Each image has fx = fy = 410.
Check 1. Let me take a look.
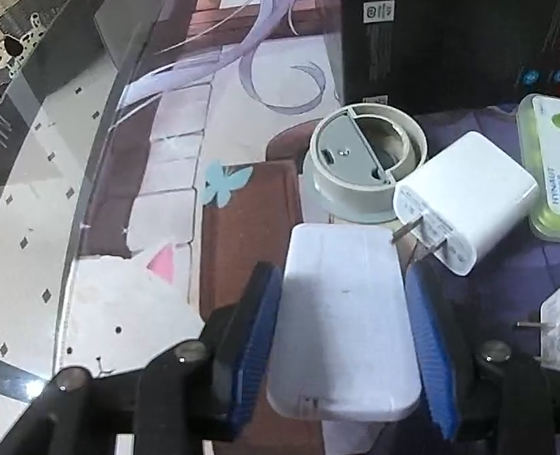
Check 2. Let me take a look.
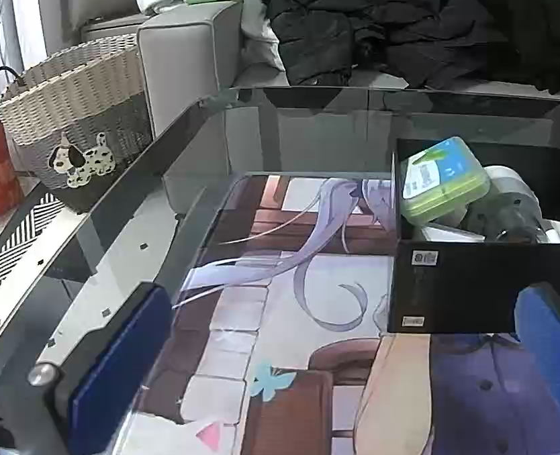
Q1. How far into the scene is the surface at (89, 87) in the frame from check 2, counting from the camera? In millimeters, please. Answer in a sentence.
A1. The estimated depth of the surface at (89, 87) in the frame from check 2 from the camera is 941 mm.

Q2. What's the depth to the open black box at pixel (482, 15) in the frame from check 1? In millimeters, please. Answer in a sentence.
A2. The z-distance from the camera to the open black box at pixel (482, 15) in the frame from check 1 is 148 mm.

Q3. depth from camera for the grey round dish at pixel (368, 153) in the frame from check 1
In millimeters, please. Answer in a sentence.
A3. Measured from the camera, the grey round dish at pixel (368, 153) in the frame from check 1 is 168 mm away.

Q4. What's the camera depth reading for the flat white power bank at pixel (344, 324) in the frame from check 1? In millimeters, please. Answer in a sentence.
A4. The camera is separated from the flat white power bank at pixel (344, 324) in the frame from check 1 by 115 mm.

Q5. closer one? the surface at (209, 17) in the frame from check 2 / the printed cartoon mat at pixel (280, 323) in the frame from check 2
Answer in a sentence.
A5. Of the surface at (209, 17) in the frame from check 2 and the printed cartoon mat at pixel (280, 323) in the frame from check 2, the lower depth value goes to the printed cartoon mat at pixel (280, 323) in the frame from check 2.

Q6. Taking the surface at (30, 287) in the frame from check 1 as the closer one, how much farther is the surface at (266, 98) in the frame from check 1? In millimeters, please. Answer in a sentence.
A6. Behind the surface at (30, 287) in the frame from check 1, at a greater camera distance, sits the surface at (266, 98) in the frame from check 1, by 40 mm.

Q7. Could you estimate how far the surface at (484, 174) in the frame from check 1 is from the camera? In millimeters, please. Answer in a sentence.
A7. Along the camera's viewing axis, the surface at (484, 174) in the frame from check 1 is 142 mm out.

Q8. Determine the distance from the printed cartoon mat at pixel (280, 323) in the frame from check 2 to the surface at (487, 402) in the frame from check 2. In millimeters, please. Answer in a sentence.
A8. The 3D distance between the printed cartoon mat at pixel (280, 323) in the frame from check 2 and the surface at (487, 402) in the frame from check 2 comes to 133 mm.

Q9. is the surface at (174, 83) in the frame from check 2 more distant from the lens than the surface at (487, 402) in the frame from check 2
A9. yes

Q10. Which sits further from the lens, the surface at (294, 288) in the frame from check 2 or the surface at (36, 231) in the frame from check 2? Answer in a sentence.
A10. From the camera's viewpoint, the farther of the surface at (36, 231) in the frame from check 2 and the surface at (294, 288) in the frame from check 2 is the surface at (36, 231) in the frame from check 2.

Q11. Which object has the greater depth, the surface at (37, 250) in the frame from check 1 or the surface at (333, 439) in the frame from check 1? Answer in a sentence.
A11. As for the surface at (37, 250) in the frame from check 1 and the surface at (333, 439) in the frame from check 1, the farther away is the surface at (37, 250) in the frame from check 1.

